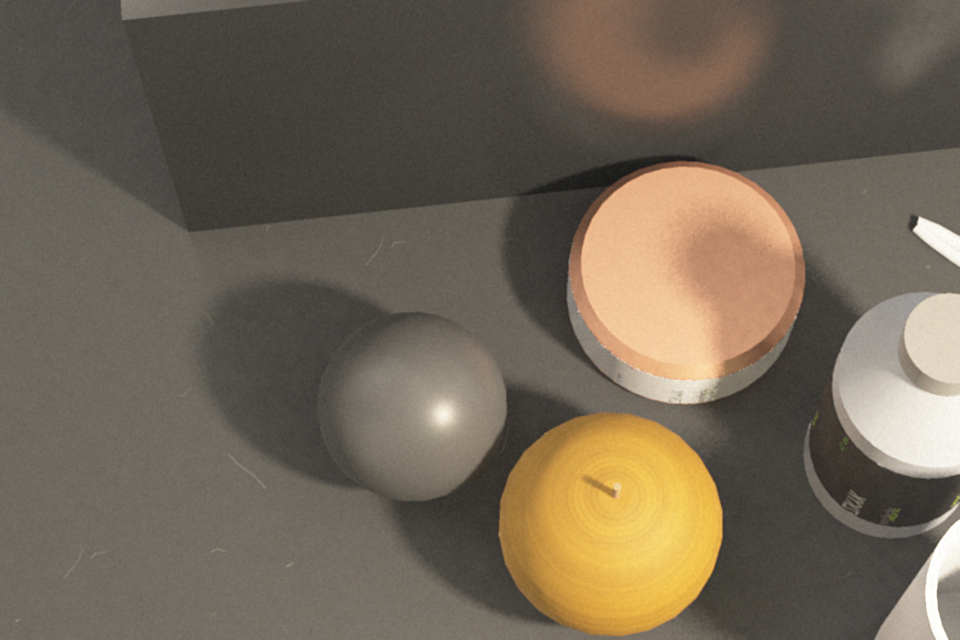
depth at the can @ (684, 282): 831 mm.
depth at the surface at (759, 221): 840 mm.
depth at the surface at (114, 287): 869 mm.
